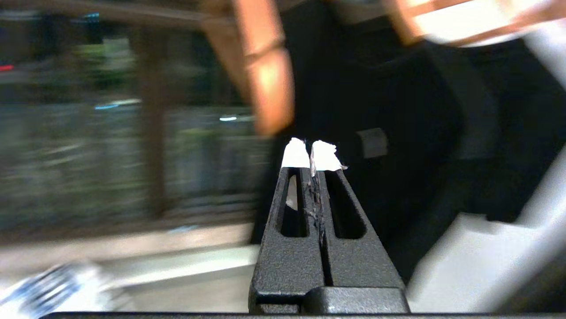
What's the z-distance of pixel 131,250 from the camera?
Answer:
1080 mm
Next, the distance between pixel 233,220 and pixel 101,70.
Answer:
737 mm
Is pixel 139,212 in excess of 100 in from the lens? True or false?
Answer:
False
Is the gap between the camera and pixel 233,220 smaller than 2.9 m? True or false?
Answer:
True
